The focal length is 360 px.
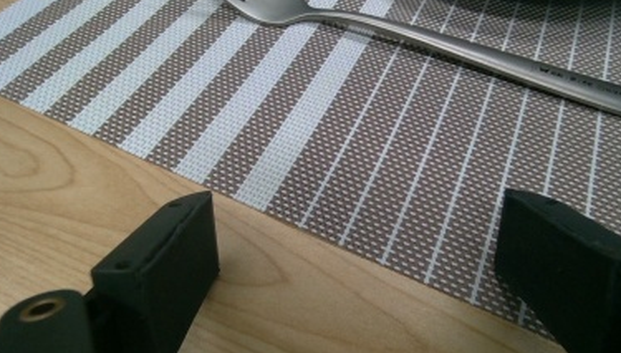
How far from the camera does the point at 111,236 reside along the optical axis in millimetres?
108

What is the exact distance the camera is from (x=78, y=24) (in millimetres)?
158

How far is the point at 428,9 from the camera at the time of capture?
0.157m

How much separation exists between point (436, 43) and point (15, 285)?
15.8 cm

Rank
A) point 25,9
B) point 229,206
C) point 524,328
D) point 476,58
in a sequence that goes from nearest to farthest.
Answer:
point 524,328
point 229,206
point 476,58
point 25,9

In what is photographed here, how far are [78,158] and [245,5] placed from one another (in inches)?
3.51

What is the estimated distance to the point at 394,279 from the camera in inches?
3.86

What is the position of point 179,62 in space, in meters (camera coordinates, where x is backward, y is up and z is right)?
(-0.144, 0.045, -0.051)

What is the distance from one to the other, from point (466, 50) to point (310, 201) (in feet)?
0.279

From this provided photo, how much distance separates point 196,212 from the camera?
7.7 centimetres

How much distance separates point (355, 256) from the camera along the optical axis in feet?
0.334

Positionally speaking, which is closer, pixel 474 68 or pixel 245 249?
pixel 245 249

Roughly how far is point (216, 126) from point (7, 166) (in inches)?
2.70

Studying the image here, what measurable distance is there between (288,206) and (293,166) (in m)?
0.014

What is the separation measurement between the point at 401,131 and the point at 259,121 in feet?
0.163

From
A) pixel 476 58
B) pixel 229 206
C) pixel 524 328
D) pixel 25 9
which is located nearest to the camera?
pixel 524 328

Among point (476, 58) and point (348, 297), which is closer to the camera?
point (348, 297)

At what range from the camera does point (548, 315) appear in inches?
2.72

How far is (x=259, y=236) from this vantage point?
0.106m

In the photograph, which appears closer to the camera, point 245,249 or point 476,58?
point 245,249

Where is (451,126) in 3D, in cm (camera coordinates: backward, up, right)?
(-12.3, 1.7, 4.9)

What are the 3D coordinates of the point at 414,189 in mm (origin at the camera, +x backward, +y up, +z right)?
(-112, -4, 33)

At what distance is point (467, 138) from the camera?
120mm
